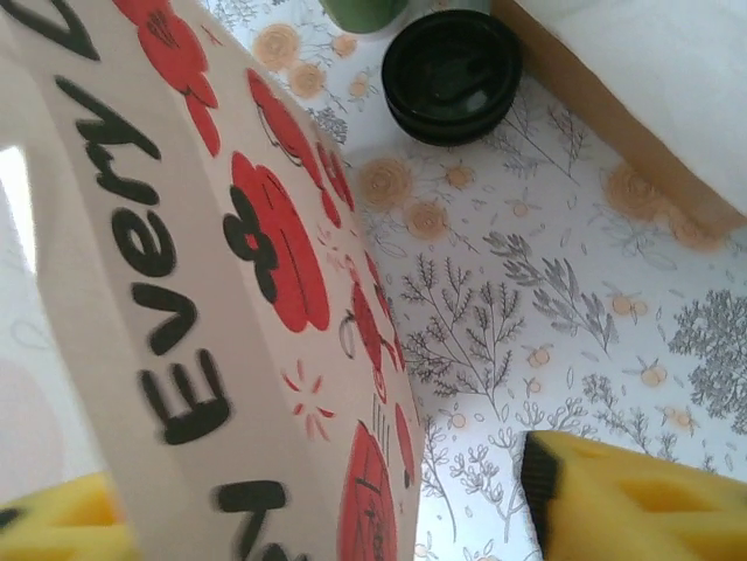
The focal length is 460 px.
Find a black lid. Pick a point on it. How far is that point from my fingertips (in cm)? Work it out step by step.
Where the fingertips would meet: at (382, 454), depth ≈ 9.3 cm
Black lid: at (452, 67), depth ≈ 30.9 cm
Forward = object depth − fingertip depth = 30.9 − 9.3 = 21.6 cm
Right of the fingertips ≈ 5.0 cm
Down from the fingertips ≈ -18.0 cm
Distance = √(forward² + right² + down²) = √(21.6² + 5.0² + (-18.0)²) = 28.6 cm
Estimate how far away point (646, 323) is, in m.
0.29
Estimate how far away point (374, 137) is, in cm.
33.8
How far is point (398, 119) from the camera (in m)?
0.32
